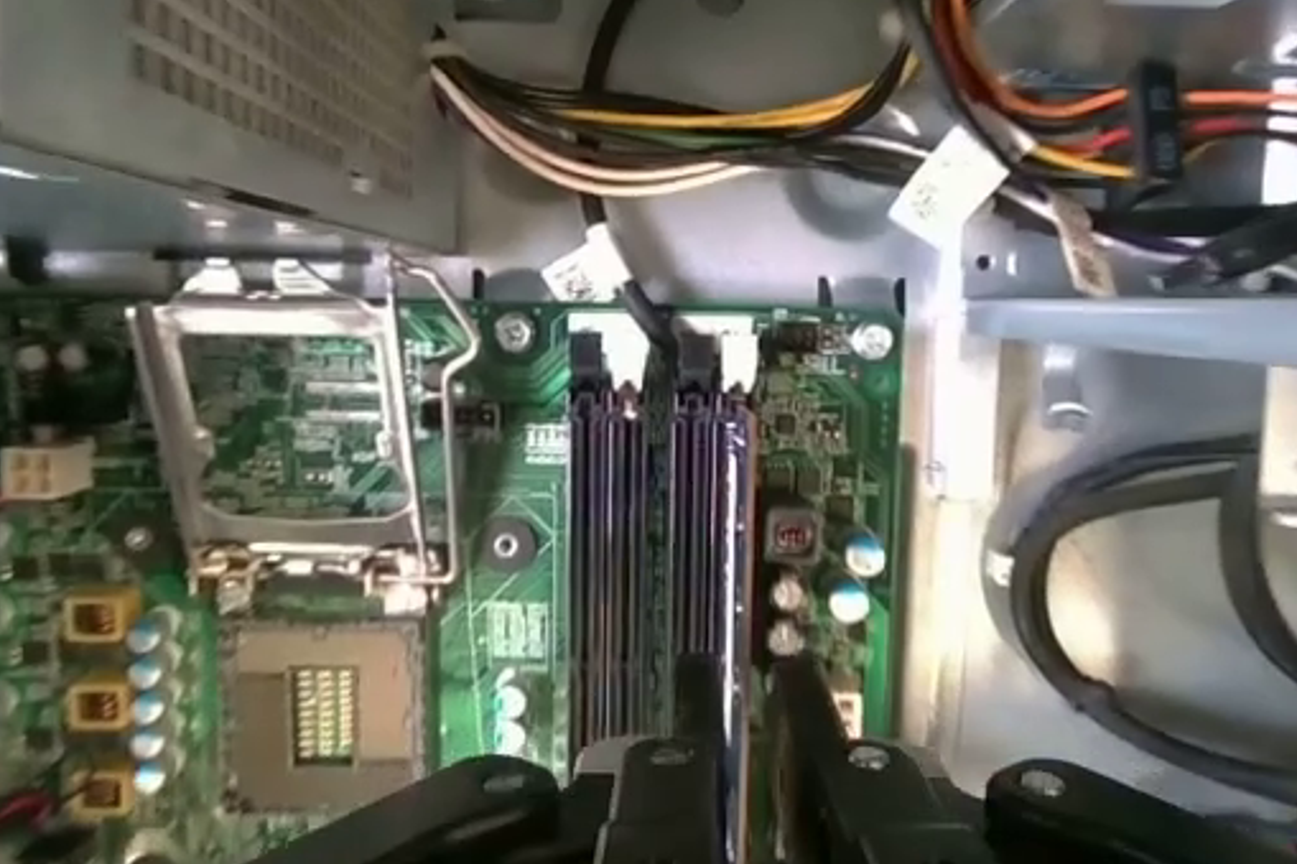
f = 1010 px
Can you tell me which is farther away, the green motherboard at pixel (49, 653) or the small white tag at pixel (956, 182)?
green motherboard
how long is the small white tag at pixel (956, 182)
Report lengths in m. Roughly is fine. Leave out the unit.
0.02
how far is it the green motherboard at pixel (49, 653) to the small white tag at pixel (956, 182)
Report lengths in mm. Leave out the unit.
202
